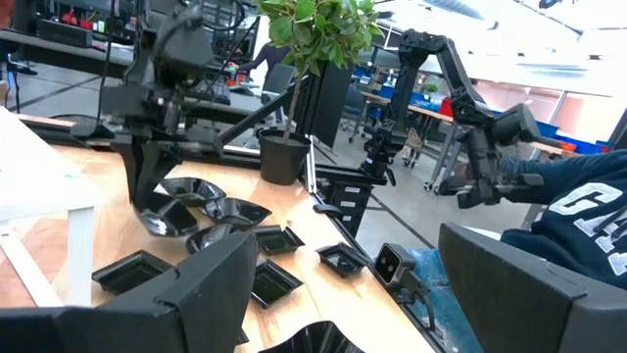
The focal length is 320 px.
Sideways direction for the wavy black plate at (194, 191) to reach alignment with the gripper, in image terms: right.
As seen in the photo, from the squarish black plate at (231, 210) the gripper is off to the right.
